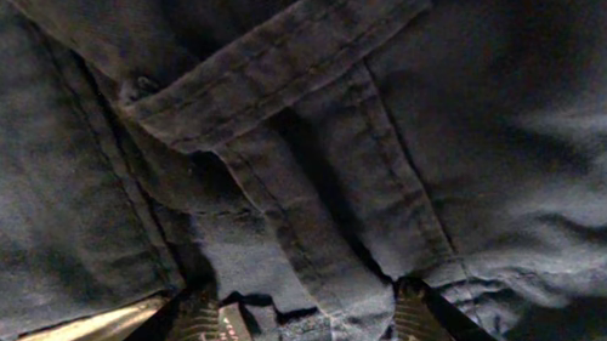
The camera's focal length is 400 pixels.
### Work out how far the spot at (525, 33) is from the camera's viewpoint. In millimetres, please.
72 mm from the camera.

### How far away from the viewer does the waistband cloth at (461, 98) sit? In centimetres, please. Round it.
Somewhere near 8 cm.

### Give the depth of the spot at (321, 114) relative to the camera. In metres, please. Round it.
Roughly 0.08 m.

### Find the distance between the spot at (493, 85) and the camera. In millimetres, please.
The camera is 77 mm from the spot at (493, 85).

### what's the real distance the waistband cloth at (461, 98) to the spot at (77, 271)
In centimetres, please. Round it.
About 9 cm apart.

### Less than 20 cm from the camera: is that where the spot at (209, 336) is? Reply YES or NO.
YES.

